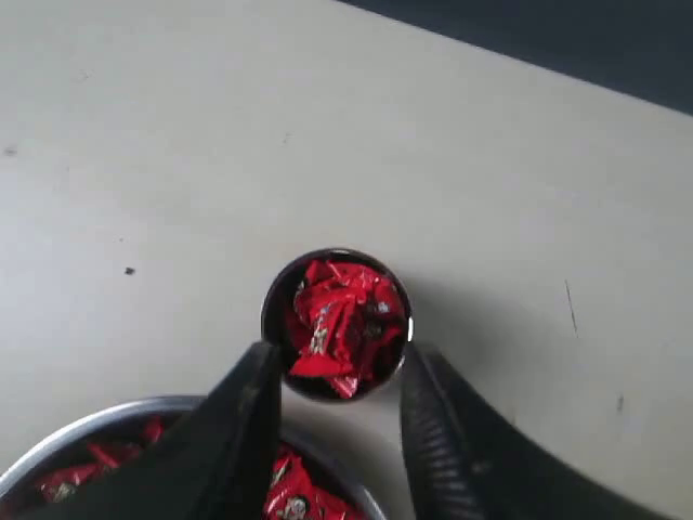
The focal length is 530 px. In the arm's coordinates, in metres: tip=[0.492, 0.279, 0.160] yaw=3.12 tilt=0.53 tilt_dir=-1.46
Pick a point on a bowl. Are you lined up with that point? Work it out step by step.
Bowl: at (285, 286)
Going straight down, the gripper lands at: (357, 356)
Offset right in the picture ≈ -0.034 m
Offset up in the picture ≈ 0.029 m
Picture right, in the arm's axes = (cos(yaw), sin(yaw)) = (cos(3.12), sin(3.12)) = (-1.000, 0.022)
Picture up, in the arm's axes = (-sin(yaw), cos(yaw)) = (-0.022, -1.000)
Move = offset right × picture right + offset up × picture up = -0.034 × (-1.000, 0.022) + 0.029 × (-0.022, -1.000) = (0.033, -0.030) m
Target = tip + move = (0.492, 0.279) + (0.033, -0.030) = (0.525, 0.249) m
Length of the move = √(0.033² + (-0.030)²) = 0.045 m
Lined up (within 0.02 m)? 0.045 ≥ 0.02, so no
